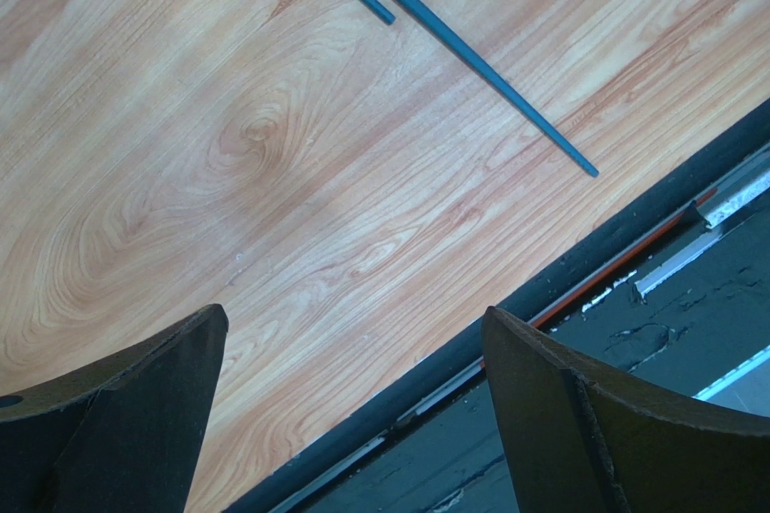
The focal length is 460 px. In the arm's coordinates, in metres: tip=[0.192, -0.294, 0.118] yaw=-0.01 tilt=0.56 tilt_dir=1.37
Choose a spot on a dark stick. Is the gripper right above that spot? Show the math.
Dark stick: pixel (495, 78)
Spot straight below the gripper: (331, 231)
Gap right in the picture ≈ 0.081 m
Gap up in the picture ≈ 0.080 m
Picture right, in the arm's axes = (cos(yaw), sin(yaw)) = (cos(-0.01), sin(-0.01)) = (1.000, -0.010)
Picture up, in the arm's axes = (-sin(yaw), cos(yaw)) = (0.010, 1.000)
Move = gap right × picture right + gap up × picture up = 0.081 × (1.000, -0.010) + 0.080 × (0.010, 1.000) = (0.082, 0.079) m
Target = tip + move = (0.192, -0.294) + (0.082, 0.079) = (0.274, -0.215) m
Distance to move = √(0.082² + 0.079²) = 0.114 m
Lined up (within 0.02 m)? 0.114 ≥ 0.02, so no
